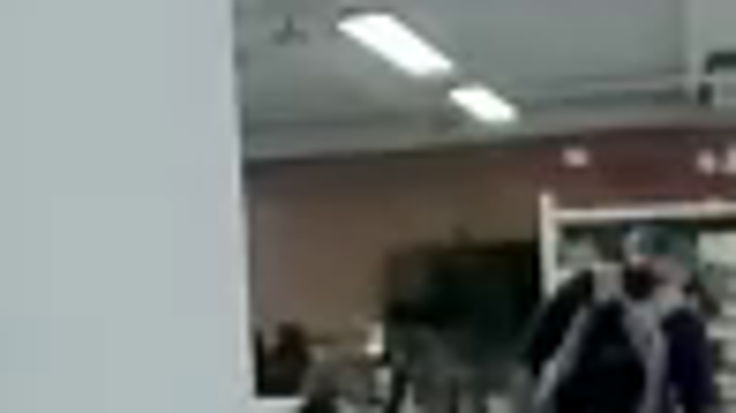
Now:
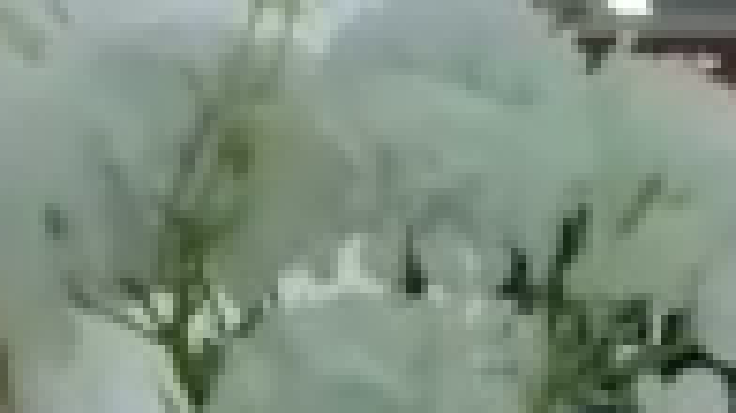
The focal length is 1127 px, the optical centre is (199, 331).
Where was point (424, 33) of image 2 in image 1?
out of view
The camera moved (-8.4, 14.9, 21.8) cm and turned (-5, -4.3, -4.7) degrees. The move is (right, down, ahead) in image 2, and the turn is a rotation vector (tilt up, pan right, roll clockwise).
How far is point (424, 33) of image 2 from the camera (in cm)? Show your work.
Same point in image 1: out of view, so can't triangulate
Depth ≈ 20.5 cm
